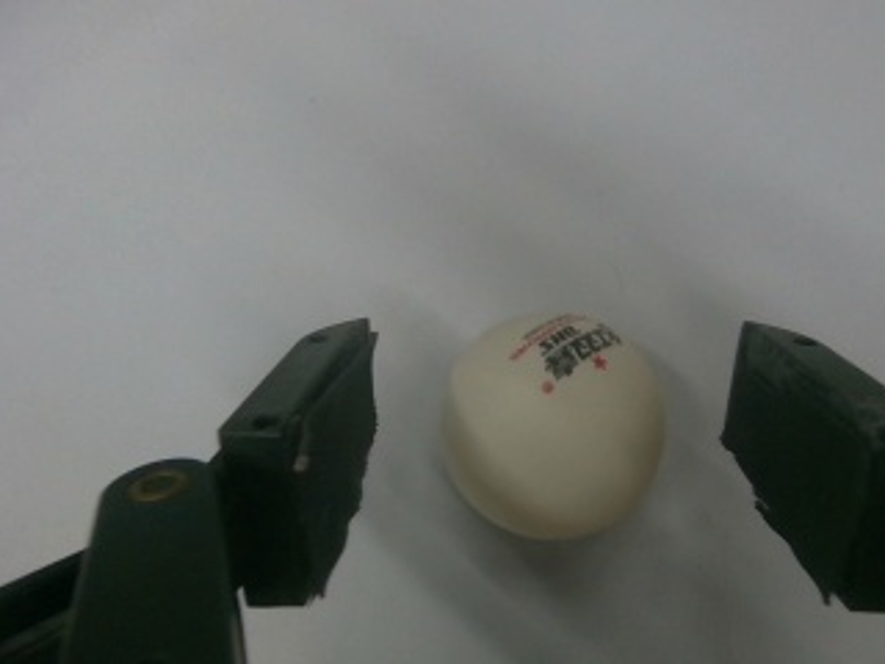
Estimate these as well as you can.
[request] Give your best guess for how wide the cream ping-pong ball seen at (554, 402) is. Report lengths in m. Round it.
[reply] About 0.04 meters.
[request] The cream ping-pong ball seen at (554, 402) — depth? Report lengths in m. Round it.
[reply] 0.09 meters.
